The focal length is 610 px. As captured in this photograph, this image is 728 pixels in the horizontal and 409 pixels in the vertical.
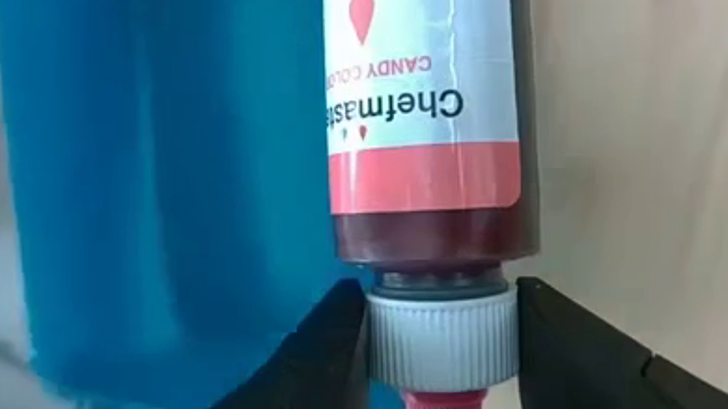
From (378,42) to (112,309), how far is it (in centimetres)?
26.3

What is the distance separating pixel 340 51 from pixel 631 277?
14.1 cm

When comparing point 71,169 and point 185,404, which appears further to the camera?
point 71,169

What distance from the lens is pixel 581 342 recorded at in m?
0.078

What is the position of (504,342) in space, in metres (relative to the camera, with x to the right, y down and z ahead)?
(0.022, 0.022, 0.094)

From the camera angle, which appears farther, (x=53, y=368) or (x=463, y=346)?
(x=53, y=368)

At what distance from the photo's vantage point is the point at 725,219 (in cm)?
17.5

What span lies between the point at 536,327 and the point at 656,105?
12.6 centimetres

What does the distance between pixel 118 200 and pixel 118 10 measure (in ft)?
0.319

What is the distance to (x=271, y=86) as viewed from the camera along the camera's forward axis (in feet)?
0.906

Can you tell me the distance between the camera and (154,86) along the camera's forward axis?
0.321m

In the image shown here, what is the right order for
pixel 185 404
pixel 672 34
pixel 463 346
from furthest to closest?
pixel 185 404 > pixel 672 34 > pixel 463 346

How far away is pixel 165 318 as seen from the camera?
0.324 meters

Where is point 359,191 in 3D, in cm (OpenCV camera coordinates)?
(-0.1, -0.2, 9.3)

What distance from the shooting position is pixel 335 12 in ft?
0.320

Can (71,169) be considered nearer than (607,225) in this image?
No

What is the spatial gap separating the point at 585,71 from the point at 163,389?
0.210 meters

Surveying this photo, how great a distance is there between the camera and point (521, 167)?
0.093 meters

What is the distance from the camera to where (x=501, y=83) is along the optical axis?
0.299ft

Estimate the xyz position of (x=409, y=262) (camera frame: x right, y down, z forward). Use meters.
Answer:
(0.007, 0.009, 0.091)

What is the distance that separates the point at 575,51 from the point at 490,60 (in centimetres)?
12.1

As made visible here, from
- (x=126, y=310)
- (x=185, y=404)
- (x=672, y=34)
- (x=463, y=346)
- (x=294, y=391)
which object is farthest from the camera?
(x=126, y=310)

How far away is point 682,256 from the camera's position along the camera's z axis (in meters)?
0.183
